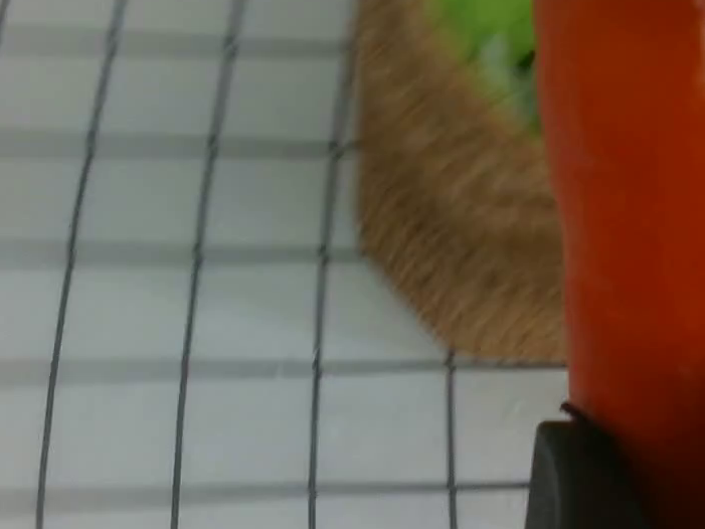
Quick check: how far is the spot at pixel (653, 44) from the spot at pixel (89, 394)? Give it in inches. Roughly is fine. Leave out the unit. 11
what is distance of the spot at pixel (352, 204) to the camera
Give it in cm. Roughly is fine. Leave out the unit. 34
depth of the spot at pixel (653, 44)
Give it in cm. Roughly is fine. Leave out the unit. 9
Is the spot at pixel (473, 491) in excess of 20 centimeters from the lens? Yep.
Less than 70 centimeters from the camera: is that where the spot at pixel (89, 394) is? Yep.
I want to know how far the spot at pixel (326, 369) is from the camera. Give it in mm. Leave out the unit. 326
